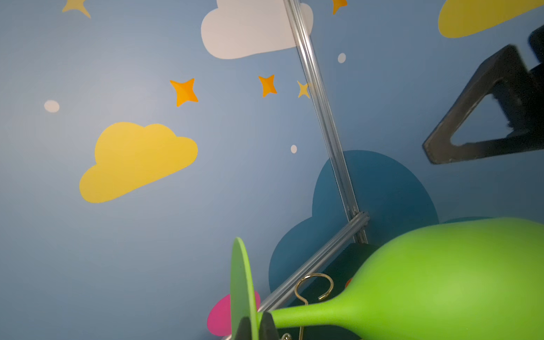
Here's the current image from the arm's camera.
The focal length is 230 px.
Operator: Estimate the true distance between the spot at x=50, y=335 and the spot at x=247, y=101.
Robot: 625mm or so.
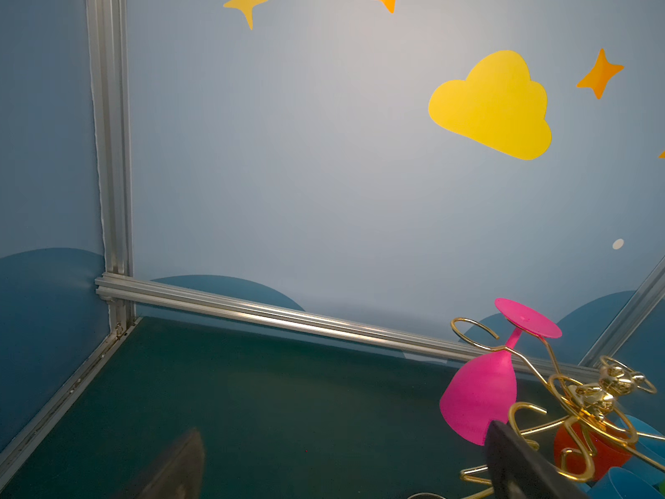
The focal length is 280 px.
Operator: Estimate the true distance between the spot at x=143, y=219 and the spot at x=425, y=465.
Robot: 636mm or so.
